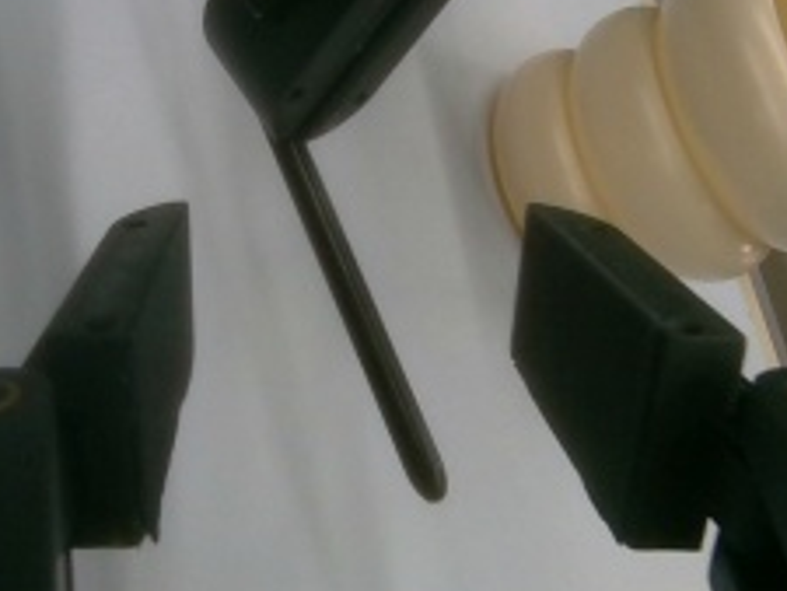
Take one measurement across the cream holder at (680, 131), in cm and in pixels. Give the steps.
Physical span ≈ 9.6 cm
Edge pixels: (612, 15), (740, 271)
Span in pixels = sqrt((740 - 612)^2 + (271 - 15)^2) = 286 px
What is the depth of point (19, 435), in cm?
5.8
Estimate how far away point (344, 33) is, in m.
0.115
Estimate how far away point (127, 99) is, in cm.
17.5
